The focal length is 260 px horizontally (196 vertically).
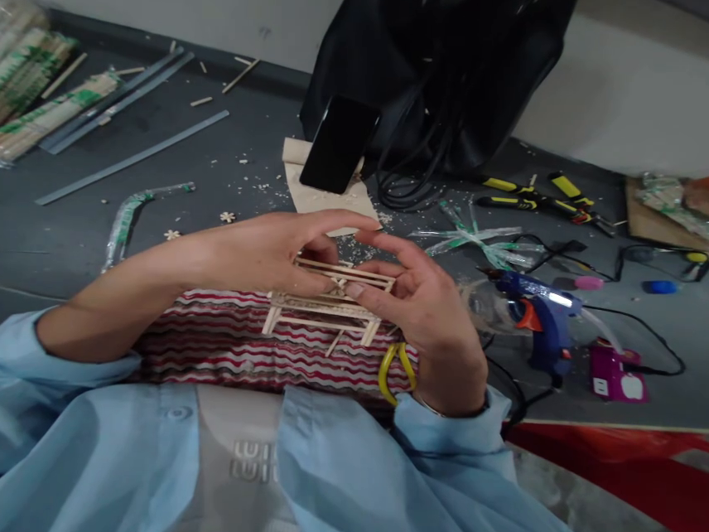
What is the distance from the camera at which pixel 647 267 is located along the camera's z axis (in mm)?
607

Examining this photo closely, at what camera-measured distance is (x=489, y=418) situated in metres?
0.268

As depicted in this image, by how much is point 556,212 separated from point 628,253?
0.611 ft

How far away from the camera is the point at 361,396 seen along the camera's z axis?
1.062 ft

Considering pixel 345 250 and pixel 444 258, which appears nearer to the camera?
pixel 345 250

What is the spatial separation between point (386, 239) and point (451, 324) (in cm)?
9.9

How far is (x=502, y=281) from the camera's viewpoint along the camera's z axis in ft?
0.915

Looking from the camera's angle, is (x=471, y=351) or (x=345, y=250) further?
(x=345, y=250)

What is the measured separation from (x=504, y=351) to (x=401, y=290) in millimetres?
287

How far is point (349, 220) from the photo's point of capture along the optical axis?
190 millimetres

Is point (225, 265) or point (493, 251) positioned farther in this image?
point (493, 251)

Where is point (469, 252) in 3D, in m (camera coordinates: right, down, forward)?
(0.180, -0.030, 0.455)

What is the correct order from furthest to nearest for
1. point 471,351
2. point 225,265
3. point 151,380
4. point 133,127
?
point 133,127
point 151,380
point 471,351
point 225,265

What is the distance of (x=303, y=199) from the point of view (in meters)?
0.370

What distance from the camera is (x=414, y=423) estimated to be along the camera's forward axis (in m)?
0.279

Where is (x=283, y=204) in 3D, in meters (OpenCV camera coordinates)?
(-0.103, -0.117, 0.361)

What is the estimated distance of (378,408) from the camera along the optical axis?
13.47 inches

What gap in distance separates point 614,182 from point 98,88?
937 millimetres

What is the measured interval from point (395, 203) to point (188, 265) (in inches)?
13.92

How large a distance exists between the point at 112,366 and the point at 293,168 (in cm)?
36.7

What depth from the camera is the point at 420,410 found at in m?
0.281

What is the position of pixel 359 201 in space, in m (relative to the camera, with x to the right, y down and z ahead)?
(0.005, -0.131, 0.399)

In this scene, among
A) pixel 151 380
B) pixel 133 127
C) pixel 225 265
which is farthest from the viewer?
pixel 133 127
